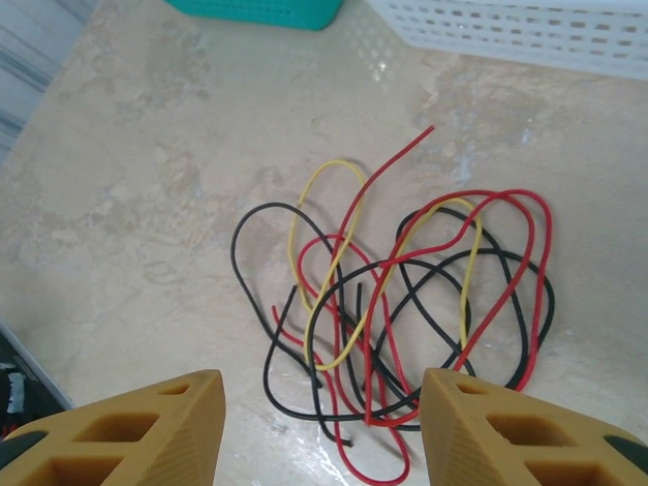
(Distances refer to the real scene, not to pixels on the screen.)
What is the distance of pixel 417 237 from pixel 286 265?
0.097 m

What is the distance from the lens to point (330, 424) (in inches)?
10.08

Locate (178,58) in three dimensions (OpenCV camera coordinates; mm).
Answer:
(-154, -195, 424)

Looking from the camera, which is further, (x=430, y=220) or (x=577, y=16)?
(x=430, y=220)

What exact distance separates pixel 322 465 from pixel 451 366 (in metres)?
0.100

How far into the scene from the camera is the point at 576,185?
0.779 ft

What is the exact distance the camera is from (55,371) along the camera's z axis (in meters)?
0.369

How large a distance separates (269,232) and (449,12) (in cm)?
18.8

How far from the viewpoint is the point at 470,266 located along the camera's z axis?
240mm

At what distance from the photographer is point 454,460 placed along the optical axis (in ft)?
0.242

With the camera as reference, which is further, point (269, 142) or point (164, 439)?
point (269, 142)

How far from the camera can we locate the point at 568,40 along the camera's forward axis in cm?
21.7

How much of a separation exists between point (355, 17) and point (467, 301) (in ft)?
0.833

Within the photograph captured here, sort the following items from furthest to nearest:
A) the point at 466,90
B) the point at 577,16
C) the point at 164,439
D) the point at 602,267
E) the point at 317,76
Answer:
1. the point at 317,76
2. the point at 466,90
3. the point at 602,267
4. the point at 577,16
5. the point at 164,439

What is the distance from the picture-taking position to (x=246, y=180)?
34.0 centimetres

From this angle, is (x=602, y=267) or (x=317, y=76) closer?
(x=602, y=267)

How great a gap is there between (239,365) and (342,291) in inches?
3.79

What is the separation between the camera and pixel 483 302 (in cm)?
24.0

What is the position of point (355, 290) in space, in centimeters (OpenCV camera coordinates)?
(2.1, 3.1, 27.4)

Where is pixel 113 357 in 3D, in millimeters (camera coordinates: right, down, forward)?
(-181, 98, 345)

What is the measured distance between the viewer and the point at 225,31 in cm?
40.6

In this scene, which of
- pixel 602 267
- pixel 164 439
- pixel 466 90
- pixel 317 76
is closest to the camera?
pixel 164 439

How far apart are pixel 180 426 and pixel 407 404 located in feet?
0.633
